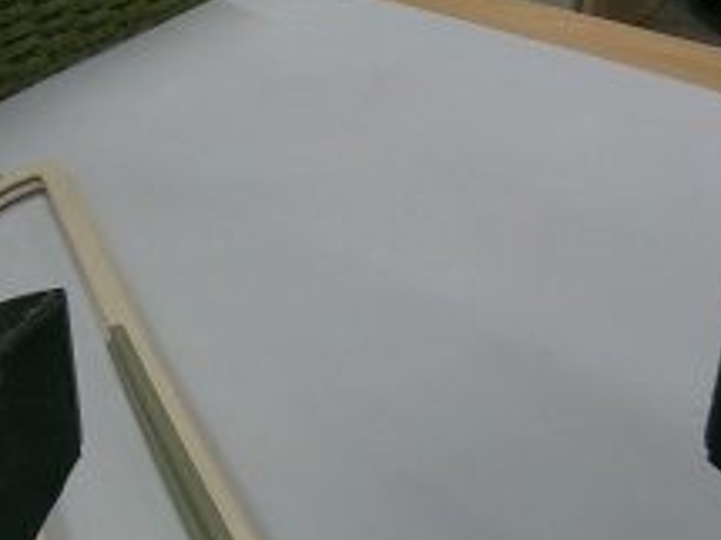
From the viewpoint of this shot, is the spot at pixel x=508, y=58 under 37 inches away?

Yes

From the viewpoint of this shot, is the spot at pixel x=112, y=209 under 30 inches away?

Yes

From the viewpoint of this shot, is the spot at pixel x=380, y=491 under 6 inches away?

No

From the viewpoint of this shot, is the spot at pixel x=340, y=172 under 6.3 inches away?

No

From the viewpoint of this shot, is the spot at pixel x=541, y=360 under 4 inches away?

No

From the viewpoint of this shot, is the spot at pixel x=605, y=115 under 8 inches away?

No

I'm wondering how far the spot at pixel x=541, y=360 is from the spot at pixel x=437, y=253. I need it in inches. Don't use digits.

Three inches

